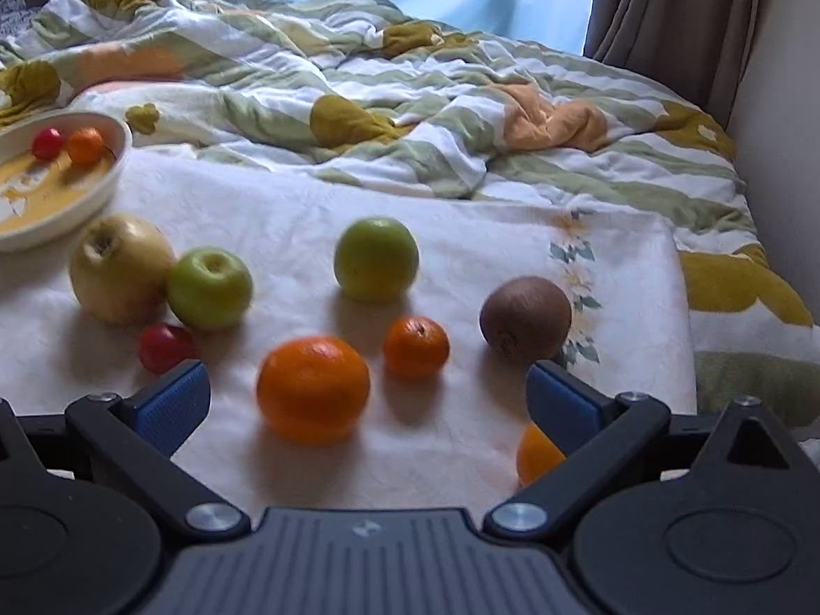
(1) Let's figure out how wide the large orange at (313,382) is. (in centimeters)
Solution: 5.4 cm
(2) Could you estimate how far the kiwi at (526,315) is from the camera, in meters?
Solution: I'd say 0.275 m.
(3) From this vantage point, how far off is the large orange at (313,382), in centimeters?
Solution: Around 23.4 cm.
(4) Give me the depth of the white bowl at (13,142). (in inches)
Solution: Its depth is about 16.7 in.
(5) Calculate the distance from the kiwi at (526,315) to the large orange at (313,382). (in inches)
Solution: I get 4.8 in.
